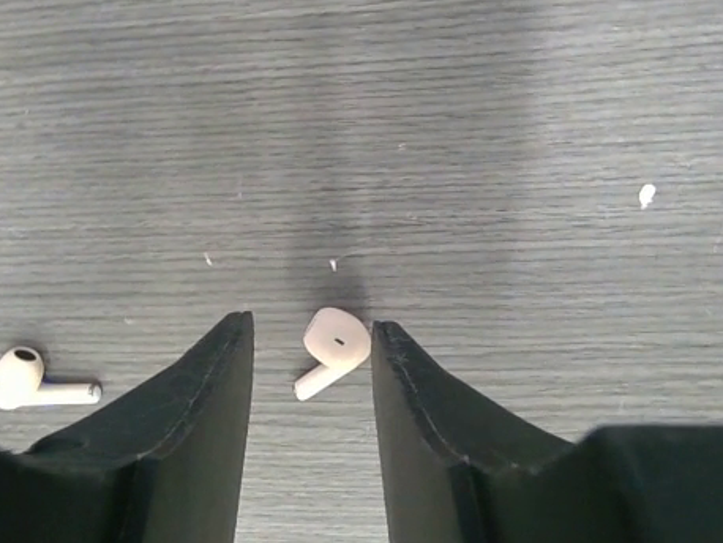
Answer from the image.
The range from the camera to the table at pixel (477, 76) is 0.147 m.
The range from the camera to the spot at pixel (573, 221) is 0.159 m.
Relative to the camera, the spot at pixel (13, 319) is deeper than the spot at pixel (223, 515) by 0.066 m.
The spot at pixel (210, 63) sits 0.148 m from the camera.
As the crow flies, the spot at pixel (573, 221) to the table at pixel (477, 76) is 0.044 m.
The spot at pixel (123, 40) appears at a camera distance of 0.146 m.
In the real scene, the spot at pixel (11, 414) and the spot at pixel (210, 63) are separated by 0.130 m, point to point.
